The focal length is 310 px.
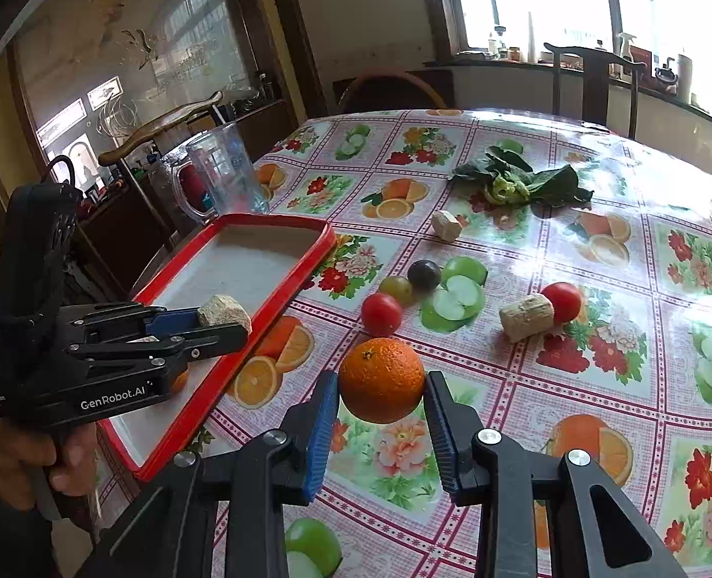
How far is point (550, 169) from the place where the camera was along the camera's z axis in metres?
0.30

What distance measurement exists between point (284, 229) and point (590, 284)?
0.33 metres

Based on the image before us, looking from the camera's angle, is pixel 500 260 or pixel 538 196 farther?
pixel 538 196

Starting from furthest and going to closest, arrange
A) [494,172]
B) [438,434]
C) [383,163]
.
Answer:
[383,163] > [494,172] > [438,434]

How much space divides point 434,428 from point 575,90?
1504 millimetres

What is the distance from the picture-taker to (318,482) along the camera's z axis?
72mm

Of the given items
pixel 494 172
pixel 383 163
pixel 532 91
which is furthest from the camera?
pixel 532 91

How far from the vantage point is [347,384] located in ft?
0.37

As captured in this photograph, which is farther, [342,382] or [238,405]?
[238,405]

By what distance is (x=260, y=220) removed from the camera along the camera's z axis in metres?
0.37

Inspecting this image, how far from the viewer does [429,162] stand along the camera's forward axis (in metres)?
0.40

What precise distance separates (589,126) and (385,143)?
57.5cm

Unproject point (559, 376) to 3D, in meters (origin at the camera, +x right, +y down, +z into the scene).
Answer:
(0.137, 0.059, 0.170)

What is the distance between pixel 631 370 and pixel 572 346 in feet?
0.18

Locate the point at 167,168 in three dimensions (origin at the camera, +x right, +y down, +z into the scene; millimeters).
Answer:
(-521, -331, 686)

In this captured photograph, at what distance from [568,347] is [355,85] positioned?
192.2 cm

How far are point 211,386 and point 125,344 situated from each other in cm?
10.0

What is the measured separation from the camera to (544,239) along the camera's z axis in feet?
0.86

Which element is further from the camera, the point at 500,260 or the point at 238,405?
the point at 500,260

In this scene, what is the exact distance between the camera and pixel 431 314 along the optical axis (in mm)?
237

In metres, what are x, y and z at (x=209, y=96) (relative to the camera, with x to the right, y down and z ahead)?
(-0.748, -0.962, 1.199)

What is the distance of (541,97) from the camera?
3.368 feet

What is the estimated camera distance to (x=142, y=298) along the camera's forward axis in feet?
1.06
